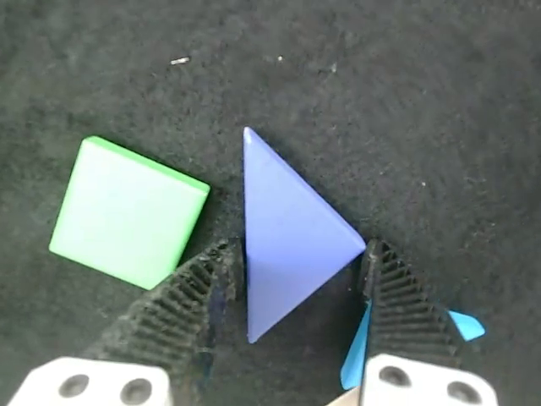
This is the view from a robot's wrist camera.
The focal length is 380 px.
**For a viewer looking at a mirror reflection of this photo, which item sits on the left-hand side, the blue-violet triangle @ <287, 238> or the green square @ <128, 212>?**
the blue-violet triangle

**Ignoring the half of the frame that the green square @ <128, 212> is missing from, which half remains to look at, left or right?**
left

